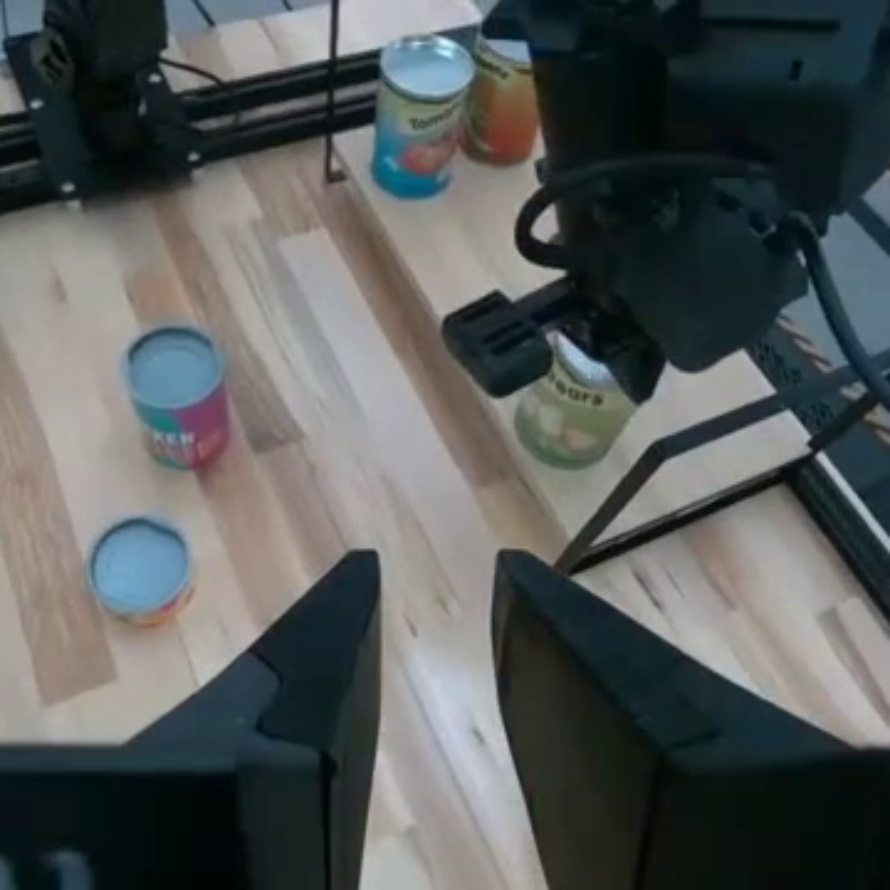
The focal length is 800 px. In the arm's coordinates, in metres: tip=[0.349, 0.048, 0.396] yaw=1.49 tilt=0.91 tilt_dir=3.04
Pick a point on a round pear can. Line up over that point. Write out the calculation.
Round pear can: pixel (567, 406)
Spot straight below the gripper: (368, 849)
Offset right in the image ~ 0.117 m
Offset up in the image ~ 0.236 m
Image right, in the arm's axes = (cos(yaw), sin(yaw)) = (cos(1.49), sin(1.49)) = (0.081, 0.997)
Image up, in the arm's axes = (-sin(yaw), cos(yaw)) = (-0.997, 0.081)
Move = offset right * image right + offset up * image up = 0.117 * (0.081, 0.997) + 0.236 * (-0.997, 0.081) = (-0.226, 0.136) m
Goal = tip + move = (0.349, 0.048) + (-0.226, 0.136) = (0.123, 0.184) m
Length of the move = sqrt((-0.226)**2 + 0.136**2) = 0.264 m
Lined up already (within 0.02 m)? 0.264 >= 0.02, so no
